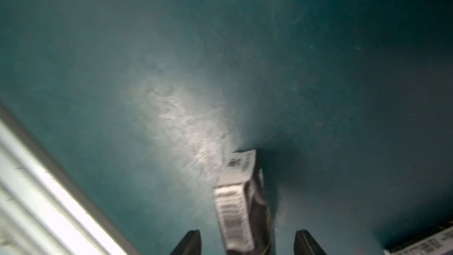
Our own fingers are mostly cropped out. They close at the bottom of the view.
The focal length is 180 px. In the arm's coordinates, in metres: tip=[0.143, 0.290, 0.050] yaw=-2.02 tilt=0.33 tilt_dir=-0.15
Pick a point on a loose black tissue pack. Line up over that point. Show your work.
Loose black tissue pack: pixel (244, 206)
Going straight down, the gripper lands at: (239, 245)
Error right in the picture ≈ 0.003 m
Error up in the picture ≈ 0.027 m
Picture right, in the arm's axes = (cos(yaw), sin(yaw)) = (cos(-2.02), sin(-2.02)) = (-0.434, -0.901)
Picture up, in the arm's axes = (-sin(yaw), cos(yaw)) = (0.901, -0.434)
Move = error right × picture right + error up × picture up = 0.003 × (-0.434, -0.901) + 0.027 × (0.901, -0.434) = (0.023, -0.014) m
New position = tip + move = (0.143, 0.290) + (0.023, -0.014) = (0.166, 0.276) m
Distance to move = √(0.023² + (-0.014)²) = 0.027 m
Lined up already (within 0.02 m)? 0.027 ≥ 0.02, so no
